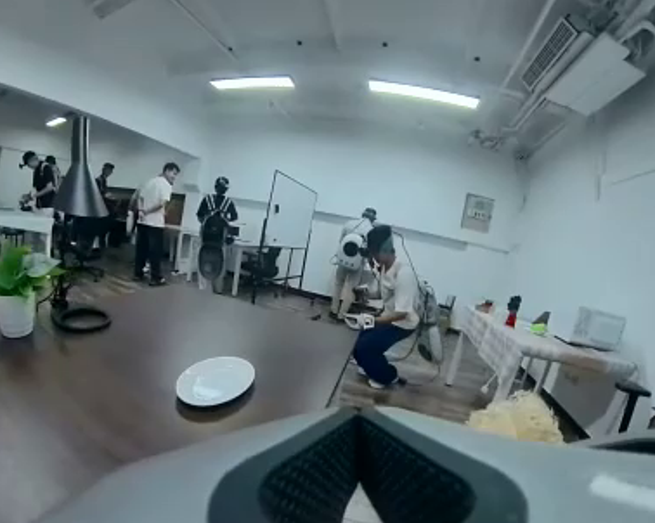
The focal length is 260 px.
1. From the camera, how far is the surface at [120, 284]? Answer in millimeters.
2842 millimeters.
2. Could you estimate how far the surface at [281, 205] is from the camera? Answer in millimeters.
3142 millimeters.
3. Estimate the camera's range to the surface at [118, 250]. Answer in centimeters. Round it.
370 centimeters.
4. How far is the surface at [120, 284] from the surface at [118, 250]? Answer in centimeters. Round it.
127 centimeters.
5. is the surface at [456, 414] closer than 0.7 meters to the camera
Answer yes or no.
No.
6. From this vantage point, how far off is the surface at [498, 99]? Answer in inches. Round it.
101 inches.
